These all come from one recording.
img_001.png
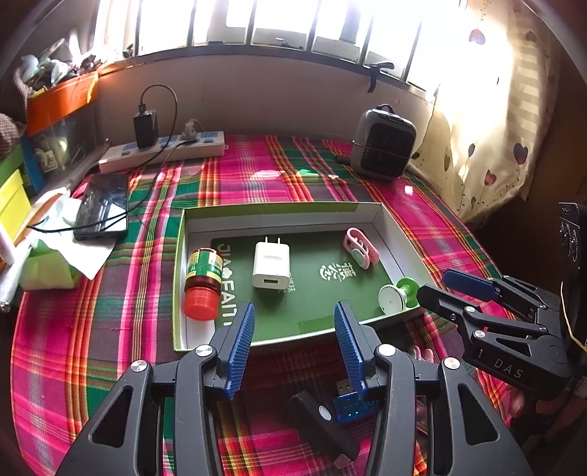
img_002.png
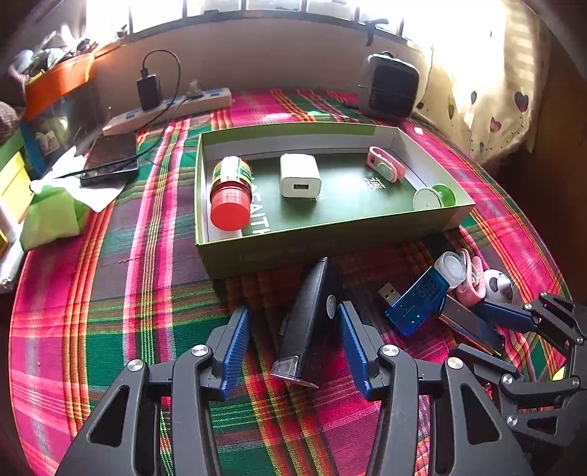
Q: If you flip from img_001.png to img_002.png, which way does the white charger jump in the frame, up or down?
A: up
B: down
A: A
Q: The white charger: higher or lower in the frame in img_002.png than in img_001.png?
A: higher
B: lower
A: A
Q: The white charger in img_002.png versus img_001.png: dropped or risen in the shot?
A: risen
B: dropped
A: A
